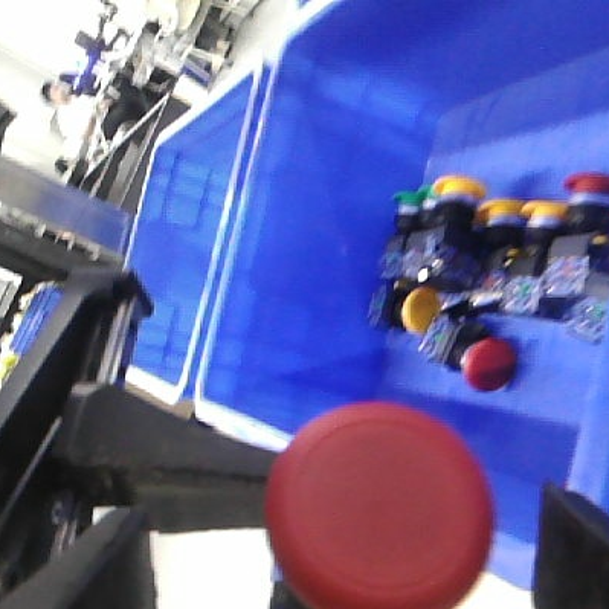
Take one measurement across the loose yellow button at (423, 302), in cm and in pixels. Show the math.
Physical size: about 3.8 cm
Edges: (406, 328), (434, 288)
Size in pixels = sqrt((434 - 406)^2 + (328 - 288)^2) = 49 px
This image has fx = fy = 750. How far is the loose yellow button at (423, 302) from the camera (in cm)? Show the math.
Distance = focal length * physical size / size in pixels = 750 * 3.8 / 49 = 58.2 cm
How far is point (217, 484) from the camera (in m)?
0.167
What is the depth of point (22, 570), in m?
0.161
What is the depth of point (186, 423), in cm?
17.4
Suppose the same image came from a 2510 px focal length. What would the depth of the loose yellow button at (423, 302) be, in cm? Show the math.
Distance = focal length * physical size / size in pixels = 2510 * 3.8 / 49 = 194.7 cm
